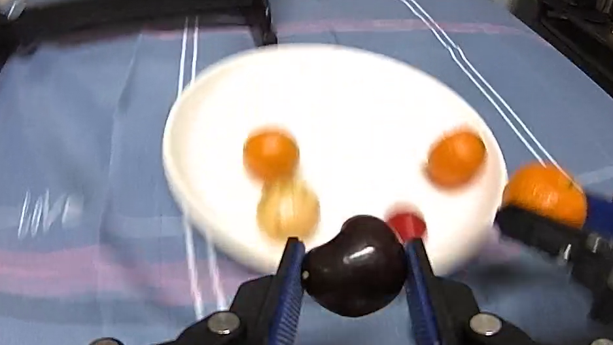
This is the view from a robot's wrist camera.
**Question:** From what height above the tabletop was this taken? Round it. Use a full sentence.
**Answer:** The camera is 22 centimeters above the tabletop.

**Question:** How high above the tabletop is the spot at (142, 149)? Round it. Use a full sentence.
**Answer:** Relative to the tabletop, the height of the spot at (142, 149) is 0 centimeters.

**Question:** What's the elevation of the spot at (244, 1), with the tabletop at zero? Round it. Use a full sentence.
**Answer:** Measured up from the tabletop, the spot at (244, 1) is at 3 centimeters.

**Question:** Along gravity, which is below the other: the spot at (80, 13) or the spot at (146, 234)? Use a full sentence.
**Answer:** Of the spot at (80, 13) and the spot at (146, 234), the spot at (146, 234) is lower.

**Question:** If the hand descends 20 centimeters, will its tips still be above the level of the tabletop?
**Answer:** No.

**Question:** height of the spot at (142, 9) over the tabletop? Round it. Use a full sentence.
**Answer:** The spot at (142, 9) is 3 centimeters above the tabletop.

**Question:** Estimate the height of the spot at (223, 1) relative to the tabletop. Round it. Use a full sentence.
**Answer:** Measured up from the tabletop, the spot at (223, 1) is at 3 centimeters.

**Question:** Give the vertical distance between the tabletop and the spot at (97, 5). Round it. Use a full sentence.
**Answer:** Measured up from the tabletop, the spot at (97, 5) is at 4 centimeters.

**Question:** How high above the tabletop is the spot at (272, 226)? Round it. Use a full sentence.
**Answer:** Measured up from the tabletop, the spot at (272, 226) is at 3 centimeters.

